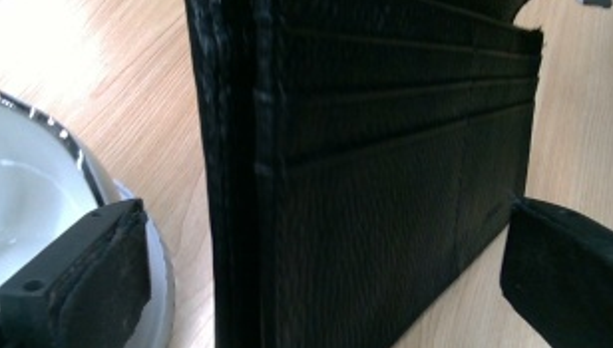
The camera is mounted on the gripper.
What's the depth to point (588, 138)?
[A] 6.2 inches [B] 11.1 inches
[B]
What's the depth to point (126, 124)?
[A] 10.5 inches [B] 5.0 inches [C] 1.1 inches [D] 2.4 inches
[A]
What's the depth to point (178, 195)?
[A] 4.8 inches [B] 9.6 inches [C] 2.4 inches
[B]
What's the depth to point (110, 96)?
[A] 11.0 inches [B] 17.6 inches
[A]
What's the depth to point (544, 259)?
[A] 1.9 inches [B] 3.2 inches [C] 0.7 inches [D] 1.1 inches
[B]
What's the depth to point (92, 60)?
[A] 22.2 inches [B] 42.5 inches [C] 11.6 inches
[C]
